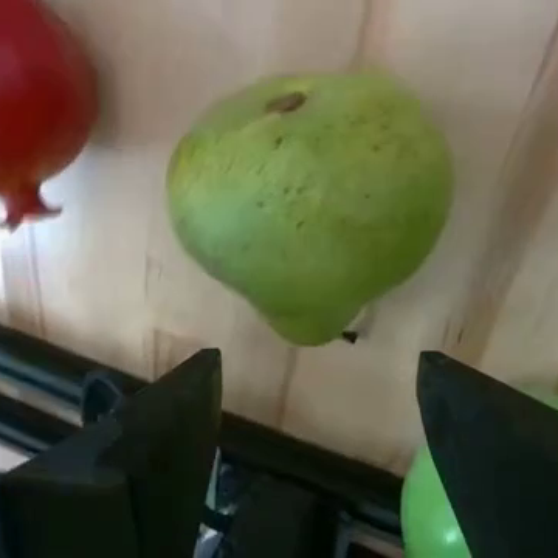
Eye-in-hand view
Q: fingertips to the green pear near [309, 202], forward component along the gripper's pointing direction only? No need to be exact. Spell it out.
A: One centimetre
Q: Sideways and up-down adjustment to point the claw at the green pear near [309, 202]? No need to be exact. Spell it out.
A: Left by zero centimetres and up by three centimetres
